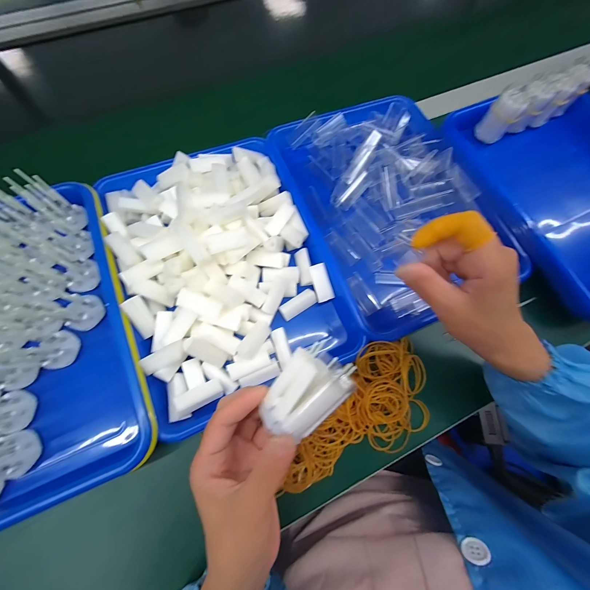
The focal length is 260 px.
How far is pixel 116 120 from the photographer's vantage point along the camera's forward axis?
1442mm

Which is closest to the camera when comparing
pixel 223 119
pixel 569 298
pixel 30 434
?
pixel 30 434

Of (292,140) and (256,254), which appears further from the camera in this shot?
(292,140)

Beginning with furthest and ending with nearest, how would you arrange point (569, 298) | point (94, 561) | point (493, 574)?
point (94, 561) > point (569, 298) > point (493, 574)

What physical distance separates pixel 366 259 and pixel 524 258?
0.205 meters

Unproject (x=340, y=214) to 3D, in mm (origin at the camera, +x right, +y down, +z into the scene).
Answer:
(62, -109, 357)

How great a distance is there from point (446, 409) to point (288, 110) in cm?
191.0

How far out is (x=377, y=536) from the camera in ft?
0.900

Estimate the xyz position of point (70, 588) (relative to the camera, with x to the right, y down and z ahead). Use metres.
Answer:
(-0.569, 0.743, 0.667)

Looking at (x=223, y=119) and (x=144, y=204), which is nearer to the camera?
(x=144, y=204)

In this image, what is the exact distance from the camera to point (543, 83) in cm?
36.2

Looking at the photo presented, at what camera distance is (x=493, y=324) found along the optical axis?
19.9 cm

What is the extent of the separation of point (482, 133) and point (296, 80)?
1617mm

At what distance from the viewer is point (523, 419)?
0.245 meters

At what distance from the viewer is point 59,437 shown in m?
0.263

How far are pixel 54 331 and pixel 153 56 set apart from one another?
6.274 feet

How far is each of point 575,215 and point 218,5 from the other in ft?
6.194

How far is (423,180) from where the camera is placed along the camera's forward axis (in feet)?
1.188

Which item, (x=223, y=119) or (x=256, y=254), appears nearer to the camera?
(x=256, y=254)

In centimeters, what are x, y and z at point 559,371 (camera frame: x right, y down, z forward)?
(21.4, 6.2, 21.3)

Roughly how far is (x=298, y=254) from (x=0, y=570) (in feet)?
2.913

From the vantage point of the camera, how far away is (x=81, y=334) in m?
0.290

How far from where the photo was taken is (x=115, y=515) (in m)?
0.753
